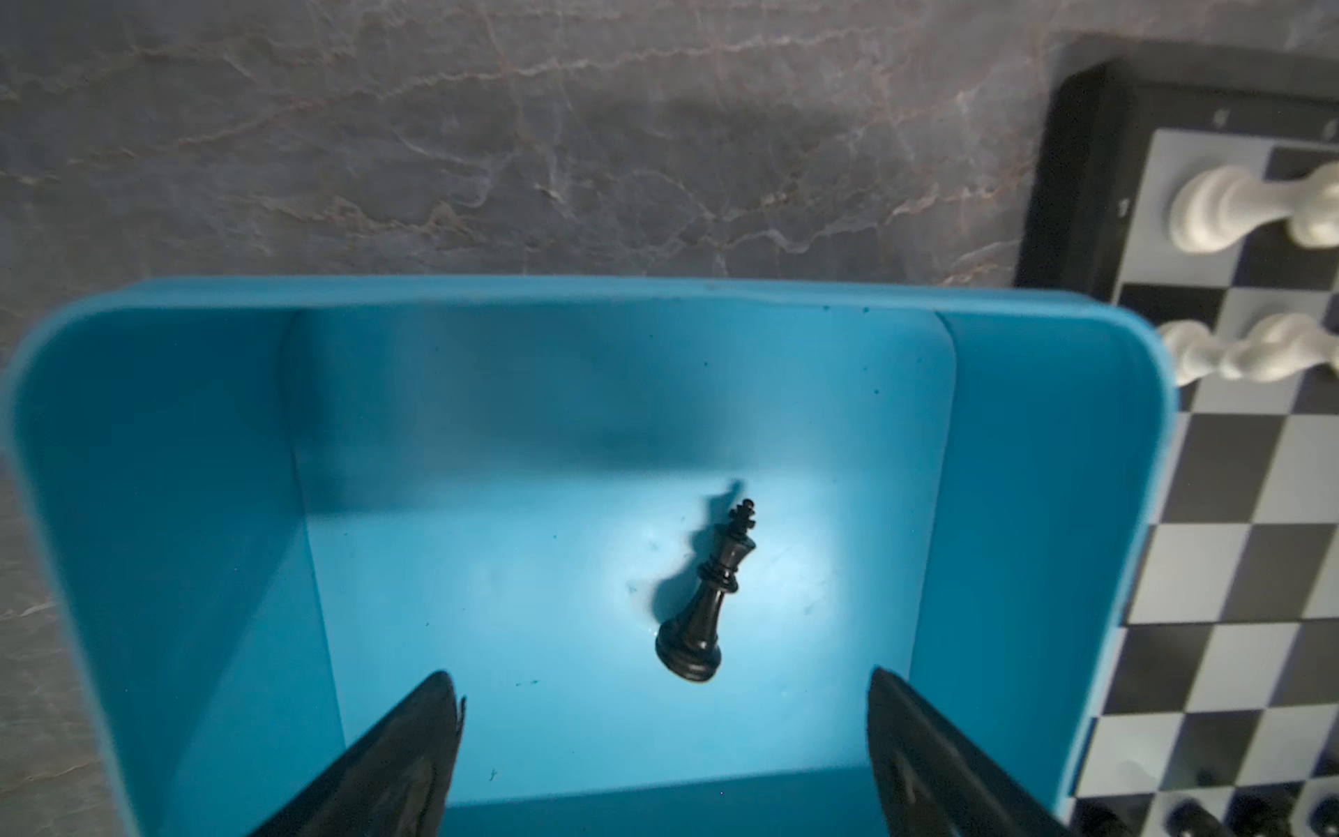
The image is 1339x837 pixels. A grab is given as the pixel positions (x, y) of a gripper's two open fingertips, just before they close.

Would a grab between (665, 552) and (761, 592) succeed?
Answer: Yes

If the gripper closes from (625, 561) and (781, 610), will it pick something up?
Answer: Yes

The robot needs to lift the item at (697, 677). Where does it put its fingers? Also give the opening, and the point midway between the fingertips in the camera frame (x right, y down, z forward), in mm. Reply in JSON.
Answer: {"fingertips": [[660, 555], [764, 592]], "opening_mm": 34, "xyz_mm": [14, 41, 138]}

